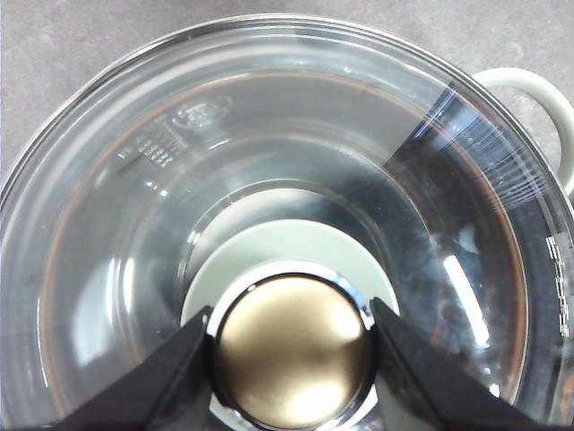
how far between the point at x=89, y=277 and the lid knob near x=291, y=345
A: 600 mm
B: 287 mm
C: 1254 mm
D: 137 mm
D
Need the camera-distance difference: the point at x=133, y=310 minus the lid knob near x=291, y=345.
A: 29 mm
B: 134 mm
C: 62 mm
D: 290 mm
B
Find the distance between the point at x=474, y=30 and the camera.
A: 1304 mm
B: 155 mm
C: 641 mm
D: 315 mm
D
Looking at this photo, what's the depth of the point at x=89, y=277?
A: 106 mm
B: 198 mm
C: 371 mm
B
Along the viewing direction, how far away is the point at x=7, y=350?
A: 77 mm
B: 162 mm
B
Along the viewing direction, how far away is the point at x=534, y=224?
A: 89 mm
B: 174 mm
B
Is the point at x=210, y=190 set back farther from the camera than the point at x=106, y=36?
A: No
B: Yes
A
